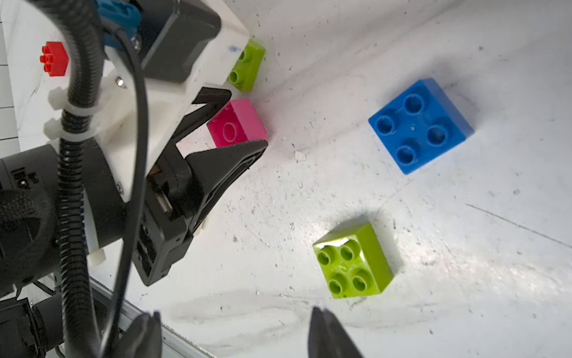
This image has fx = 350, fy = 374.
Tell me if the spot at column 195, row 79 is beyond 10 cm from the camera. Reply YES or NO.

YES

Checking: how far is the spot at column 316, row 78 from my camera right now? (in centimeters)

about 22.0 cm

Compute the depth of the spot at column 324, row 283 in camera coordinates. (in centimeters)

about 25.2 cm

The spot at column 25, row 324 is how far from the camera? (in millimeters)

about 431 mm

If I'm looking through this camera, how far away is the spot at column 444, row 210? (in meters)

about 0.197 m

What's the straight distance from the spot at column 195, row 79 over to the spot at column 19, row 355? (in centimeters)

about 47.6 cm

